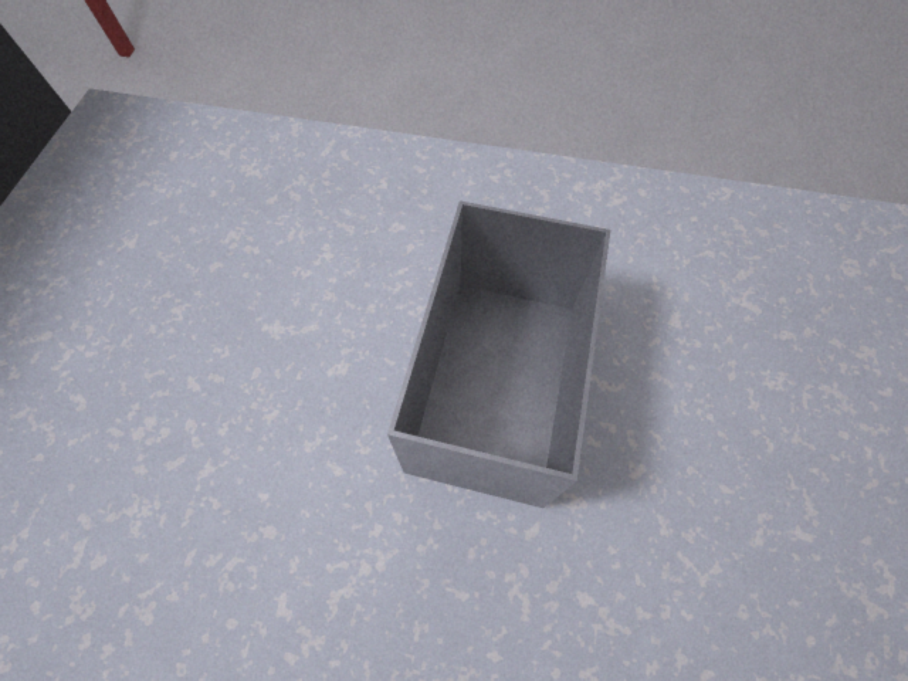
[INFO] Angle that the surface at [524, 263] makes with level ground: 90 degrees
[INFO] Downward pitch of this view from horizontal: 64 degrees
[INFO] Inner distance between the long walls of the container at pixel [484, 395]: 9 centimetres
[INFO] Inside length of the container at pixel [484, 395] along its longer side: 15 centimetres
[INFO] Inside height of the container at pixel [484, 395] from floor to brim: 9 centimetres
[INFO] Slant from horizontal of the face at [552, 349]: 0 degrees
